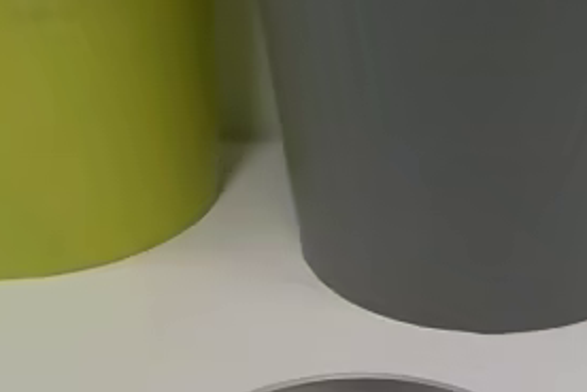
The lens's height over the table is 0.166 m.
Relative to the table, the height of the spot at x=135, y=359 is 0.000 m.
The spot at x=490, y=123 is 0.081 m above the table.
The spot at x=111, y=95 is 0.073 m above the table.
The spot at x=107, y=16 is 0.105 m above the table.
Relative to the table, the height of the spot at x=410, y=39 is 0.108 m.
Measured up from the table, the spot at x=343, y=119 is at 0.078 m.
